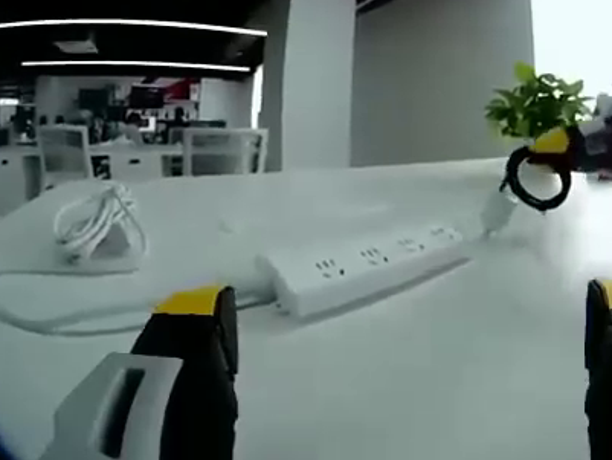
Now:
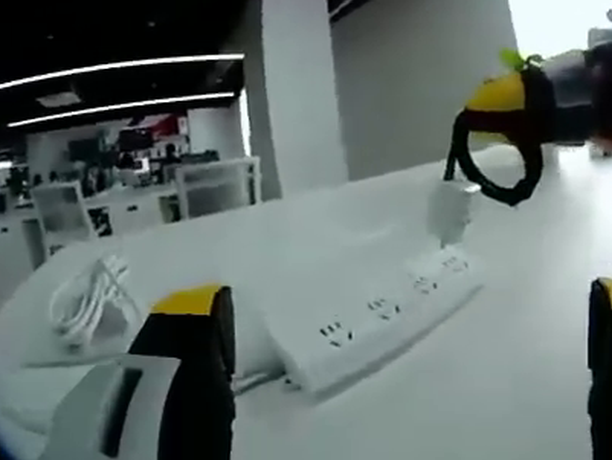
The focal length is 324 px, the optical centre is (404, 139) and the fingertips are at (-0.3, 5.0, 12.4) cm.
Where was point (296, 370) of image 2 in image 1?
[288, 297]
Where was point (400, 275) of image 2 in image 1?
[390, 235]
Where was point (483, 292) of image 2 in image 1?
[470, 263]
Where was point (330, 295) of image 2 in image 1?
[324, 240]
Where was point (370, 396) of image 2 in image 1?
[358, 327]
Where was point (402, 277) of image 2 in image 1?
[391, 236]
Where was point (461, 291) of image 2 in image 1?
[447, 256]
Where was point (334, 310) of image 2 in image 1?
[328, 251]
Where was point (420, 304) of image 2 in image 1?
[407, 259]
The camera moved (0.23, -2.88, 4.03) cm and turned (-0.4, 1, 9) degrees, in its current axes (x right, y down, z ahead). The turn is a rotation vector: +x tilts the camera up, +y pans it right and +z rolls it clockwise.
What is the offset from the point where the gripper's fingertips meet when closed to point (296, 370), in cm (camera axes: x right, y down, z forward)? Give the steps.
In image 1: (288, 297)
Lens distortion: too large to triangulate
Depth by eye: about 16.0 cm
Right of the camera: about -6.9 cm
Down from the camera: about 14.8 cm
Offset = (right, down, depth) - fingertips = (-6.9, 14.8, 16.0) - (-0.3, 5.0, 12.4) = (-6.6, 9.8, 3.6) cm
Would closing now pinch that exact spot? no
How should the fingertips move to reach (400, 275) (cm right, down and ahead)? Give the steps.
In image 1: (390, 235)
Lens distortion: too large to triangulate
Depth by eye: about 26.6 cm
Right of the camera: about -0.3 cm
Down from the camera: about 11.9 cm
Offset = (right, down, depth) - fingertips = (-0.3, 11.9, 26.6) - (-0.3, 5.0, 12.4) = (0.0, 6.9, 14.2) cm
Would closing now pinch that exact spot? no
